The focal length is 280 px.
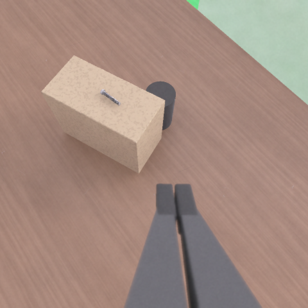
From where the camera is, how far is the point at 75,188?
0.374 m

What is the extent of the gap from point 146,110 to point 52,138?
167mm

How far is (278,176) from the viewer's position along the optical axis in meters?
0.387

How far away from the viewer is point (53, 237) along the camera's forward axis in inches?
13.73

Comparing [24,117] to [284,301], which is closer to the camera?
[284,301]

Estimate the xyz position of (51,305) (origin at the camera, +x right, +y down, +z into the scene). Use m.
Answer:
(-0.116, 0.172, 0.319)

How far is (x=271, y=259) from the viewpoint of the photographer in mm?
344

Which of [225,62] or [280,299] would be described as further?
[225,62]

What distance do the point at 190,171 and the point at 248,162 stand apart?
0.083 metres

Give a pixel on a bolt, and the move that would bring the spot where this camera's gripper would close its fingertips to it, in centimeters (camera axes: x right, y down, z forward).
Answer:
[109,97], offset (-5.8, -8.1, 17.7)

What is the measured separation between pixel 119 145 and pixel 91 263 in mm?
146

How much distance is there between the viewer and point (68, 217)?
35.8 cm

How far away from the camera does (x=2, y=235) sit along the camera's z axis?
1.142ft

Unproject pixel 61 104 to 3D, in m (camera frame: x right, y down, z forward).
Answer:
(-0.105, -0.056, 0.318)

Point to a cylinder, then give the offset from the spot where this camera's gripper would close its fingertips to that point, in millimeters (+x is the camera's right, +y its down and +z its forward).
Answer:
(167, 95), offset (8, -94, 226)

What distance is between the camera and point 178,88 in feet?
1.451

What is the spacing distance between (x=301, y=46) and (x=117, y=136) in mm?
658

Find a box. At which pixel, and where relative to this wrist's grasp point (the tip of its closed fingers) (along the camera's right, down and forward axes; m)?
[103, 117], offset (-0.064, -0.059, 0.172)

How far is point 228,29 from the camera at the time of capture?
90.8 centimetres
